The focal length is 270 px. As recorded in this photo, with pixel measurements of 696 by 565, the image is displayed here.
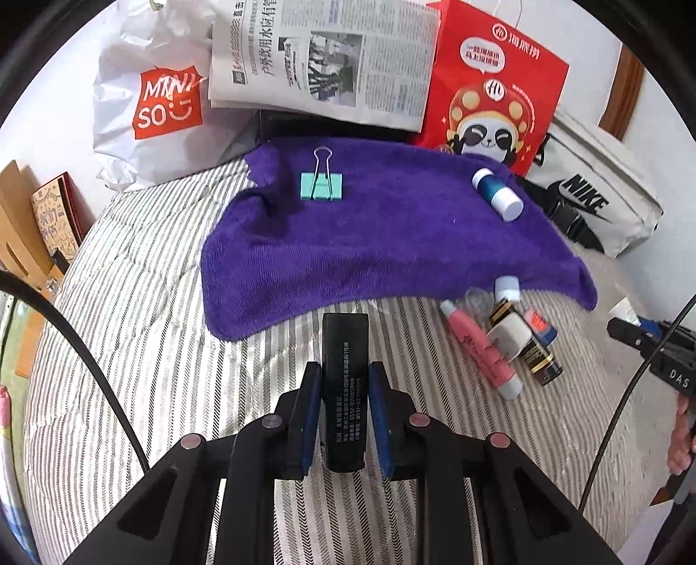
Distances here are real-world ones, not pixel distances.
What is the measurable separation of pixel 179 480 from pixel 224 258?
0.14 m

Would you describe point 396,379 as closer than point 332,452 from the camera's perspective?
No

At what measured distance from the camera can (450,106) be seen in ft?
0.88

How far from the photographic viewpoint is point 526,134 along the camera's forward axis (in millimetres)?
287

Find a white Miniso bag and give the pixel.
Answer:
[152, 104]

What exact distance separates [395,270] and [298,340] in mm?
80

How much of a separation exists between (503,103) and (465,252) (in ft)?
0.87

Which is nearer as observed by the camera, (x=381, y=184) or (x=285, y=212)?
(x=285, y=212)

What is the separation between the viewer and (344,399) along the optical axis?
10.8 cm

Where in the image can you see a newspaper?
[322, 61]

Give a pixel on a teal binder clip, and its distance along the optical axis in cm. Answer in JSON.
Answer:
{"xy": [322, 185], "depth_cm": 24.9}

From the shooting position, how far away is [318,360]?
0.16 meters

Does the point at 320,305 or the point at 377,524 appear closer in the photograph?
the point at 377,524

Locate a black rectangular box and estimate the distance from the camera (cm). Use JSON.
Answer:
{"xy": [344, 348], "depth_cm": 11.6}

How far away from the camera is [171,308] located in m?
0.17

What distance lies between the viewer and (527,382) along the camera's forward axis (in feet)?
0.54

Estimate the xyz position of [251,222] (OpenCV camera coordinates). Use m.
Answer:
(-0.065, -0.055, 0.174)

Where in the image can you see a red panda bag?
(491, 91)

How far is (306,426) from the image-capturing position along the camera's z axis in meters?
0.08

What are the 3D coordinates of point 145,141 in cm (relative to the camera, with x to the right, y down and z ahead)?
(-22.5, -18.2, 19.9)

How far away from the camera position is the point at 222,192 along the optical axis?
263 mm

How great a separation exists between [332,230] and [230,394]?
0.16m

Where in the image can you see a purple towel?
(382, 244)
